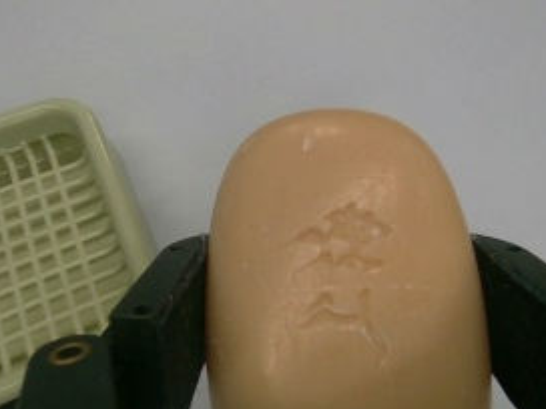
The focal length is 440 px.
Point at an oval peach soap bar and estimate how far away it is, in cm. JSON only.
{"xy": [350, 369], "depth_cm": 7.2}
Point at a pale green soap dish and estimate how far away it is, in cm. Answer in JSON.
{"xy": [17, 241], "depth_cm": 17.4}
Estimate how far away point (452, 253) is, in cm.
8.3
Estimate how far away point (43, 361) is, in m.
0.064
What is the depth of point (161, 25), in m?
0.263
